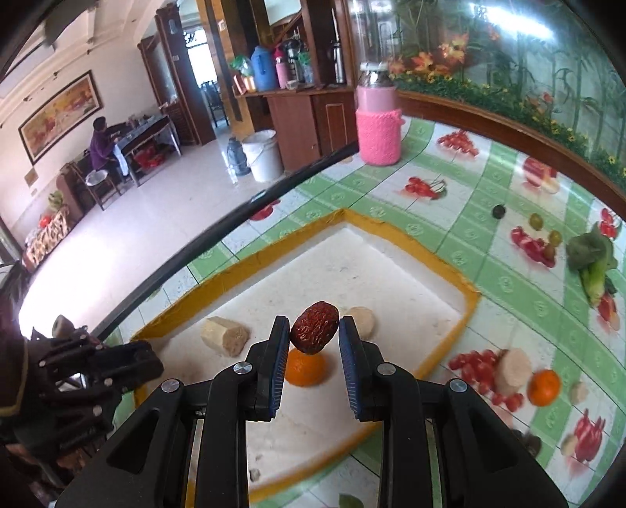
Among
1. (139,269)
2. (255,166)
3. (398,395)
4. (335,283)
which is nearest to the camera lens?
(398,395)

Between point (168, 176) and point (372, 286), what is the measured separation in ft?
10.443

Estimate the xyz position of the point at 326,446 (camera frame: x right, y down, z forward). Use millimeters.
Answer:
(12, 143, 145)

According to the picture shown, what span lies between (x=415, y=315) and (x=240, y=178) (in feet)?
7.033

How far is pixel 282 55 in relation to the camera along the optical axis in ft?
3.960

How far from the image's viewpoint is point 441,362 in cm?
17.5

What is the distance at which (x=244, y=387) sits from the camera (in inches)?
2.80

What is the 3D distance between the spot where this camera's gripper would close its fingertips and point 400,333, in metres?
0.110

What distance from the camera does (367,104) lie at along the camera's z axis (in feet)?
1.051

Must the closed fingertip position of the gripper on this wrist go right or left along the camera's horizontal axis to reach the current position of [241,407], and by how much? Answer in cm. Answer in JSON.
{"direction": "left", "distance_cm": 2.3}

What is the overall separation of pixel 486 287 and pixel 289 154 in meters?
1.680

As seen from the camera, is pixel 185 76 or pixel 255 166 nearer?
pixel 255 166

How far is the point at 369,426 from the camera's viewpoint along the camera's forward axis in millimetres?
119

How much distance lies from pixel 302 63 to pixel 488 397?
1.800m

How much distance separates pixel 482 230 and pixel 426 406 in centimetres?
29.3

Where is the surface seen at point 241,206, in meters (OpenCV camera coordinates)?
(-0.109, -0.085, 0.360)

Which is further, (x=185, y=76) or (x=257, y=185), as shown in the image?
(x=185, y=76)

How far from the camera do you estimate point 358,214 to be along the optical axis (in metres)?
0.265

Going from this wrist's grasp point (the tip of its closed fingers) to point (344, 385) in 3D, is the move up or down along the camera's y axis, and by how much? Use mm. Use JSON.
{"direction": "down", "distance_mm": 66}

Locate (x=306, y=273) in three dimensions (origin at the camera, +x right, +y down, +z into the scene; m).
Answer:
(-0.004, 0.014, 0.261)

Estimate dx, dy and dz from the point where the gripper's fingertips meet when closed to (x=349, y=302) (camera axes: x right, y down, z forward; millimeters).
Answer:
(36, 4, 102)

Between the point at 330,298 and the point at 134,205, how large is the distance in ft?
9.854

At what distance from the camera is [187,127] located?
9.699 feet

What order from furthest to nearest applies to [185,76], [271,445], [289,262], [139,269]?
[185,76]
[139,269]
[289,262]
[271,445]

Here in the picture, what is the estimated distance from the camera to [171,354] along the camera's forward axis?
214 millimetres

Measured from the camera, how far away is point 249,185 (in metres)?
1.934

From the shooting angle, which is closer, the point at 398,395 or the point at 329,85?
the point at 398,395
